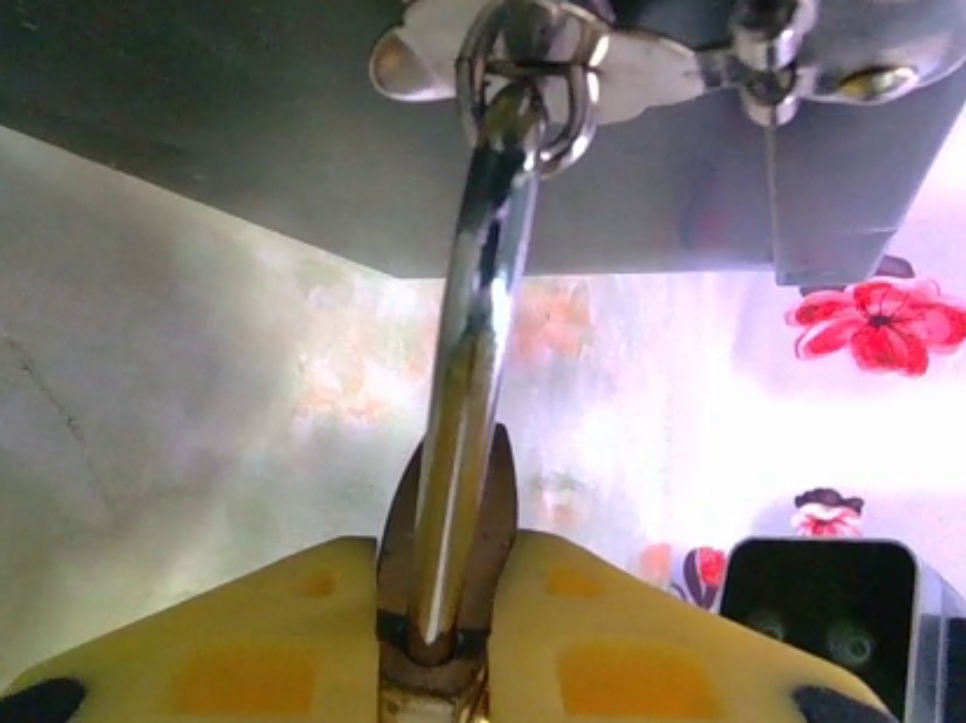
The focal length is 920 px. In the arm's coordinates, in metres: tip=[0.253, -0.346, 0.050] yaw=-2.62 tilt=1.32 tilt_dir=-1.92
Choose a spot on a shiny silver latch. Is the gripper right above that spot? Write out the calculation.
Shiny silver latch: at (897, 10)
Spot straight below the gripper: (134, 512)
Gap right in the image ≈ -0.034 m (as if seen from straight overhead; perspective puts the point's pixel right of the landing spot)
Gap up in the image ≈ 0.038 m
Image right, in the arm's axes = (cos(yaw), sin(yaw)) = (cos(-2.62), sin(-2.62)) = (-0.867, -0.498)
Image up, in the arm's axes = (-sin(yaw), cos(yaw)) = (0.498, -0.867)
Move = gap right × image right + gap up × image up = -0.034 × (-0.867, -0.498) + 0.038 × (0.498, -0.867) = (0.048, -0.016) m
Goal = tip + move = (0.253, -0.346) + (0.048, -0.016) = (0.301, -0.362) m
Distance to move = √(0.048² + (-0.016)²) = 0.051 m
Lined up (within 0.02 m)? 0.051 ≥ 0.02, so no
